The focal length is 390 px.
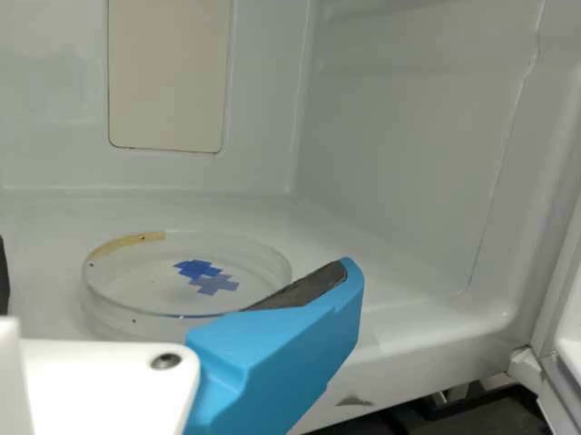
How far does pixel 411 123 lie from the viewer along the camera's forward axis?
0.27 metres

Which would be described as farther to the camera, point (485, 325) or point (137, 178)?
point (137, 178)

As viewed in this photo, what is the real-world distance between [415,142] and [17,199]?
28.9cm

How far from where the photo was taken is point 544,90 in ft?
0.64

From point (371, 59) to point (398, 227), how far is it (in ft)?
0.43

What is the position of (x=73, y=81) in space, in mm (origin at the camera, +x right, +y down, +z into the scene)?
(-163, -101, 296)

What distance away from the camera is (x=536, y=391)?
8.16 inches

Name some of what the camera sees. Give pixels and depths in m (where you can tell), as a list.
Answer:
- beige panel (165, 77): 0.321 m
- yellow-brown strip (134, 240): 0.202 m
- petri dish (167, 288)

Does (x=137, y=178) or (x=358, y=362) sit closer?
(x=358, y=362)

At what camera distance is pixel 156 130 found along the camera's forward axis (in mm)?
332

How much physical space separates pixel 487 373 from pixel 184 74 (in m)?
0.30

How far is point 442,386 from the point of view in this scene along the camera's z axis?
20.1 centimetres

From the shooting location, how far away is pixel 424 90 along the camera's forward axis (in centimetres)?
26.1

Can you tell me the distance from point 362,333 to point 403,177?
132 millimetres

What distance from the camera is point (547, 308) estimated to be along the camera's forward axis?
204 mm

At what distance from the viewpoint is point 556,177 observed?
0.635 feet

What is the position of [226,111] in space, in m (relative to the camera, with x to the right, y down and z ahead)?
(-0.060, -0.095, 0.353)
